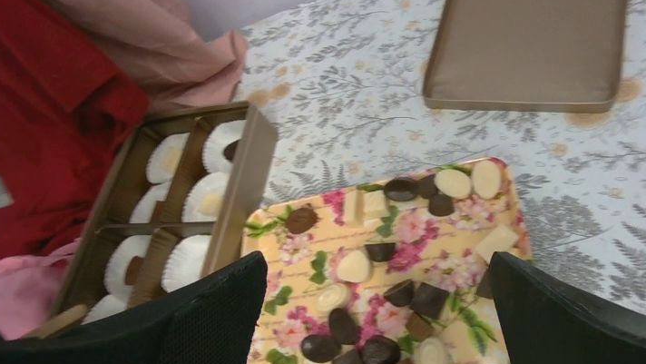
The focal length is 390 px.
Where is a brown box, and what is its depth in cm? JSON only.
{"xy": [528, 52], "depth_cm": 44.4}
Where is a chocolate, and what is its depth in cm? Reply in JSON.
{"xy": [429, 300], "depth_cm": 34.2}
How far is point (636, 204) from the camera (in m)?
0.343
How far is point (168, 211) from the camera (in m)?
0.469
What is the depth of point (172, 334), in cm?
8.3
